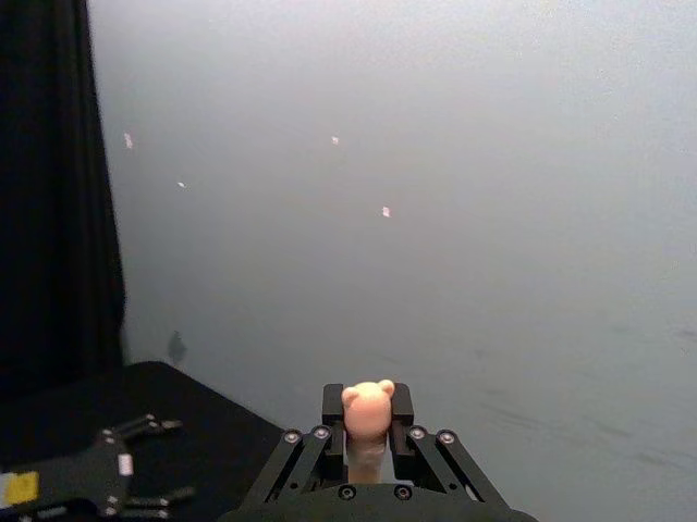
Out of the knob @ (369,406) and point (393,378), closest to the camera is the knob @ (369,406).
Looking through the camera, point (625,278) is about 367 millimetres away.
Of point (41,423) and point (113,171), the more remote from the camera is point (113,171).
In the depth comparison of point (101,81) and point (479,135), the closer one is point (479,135).
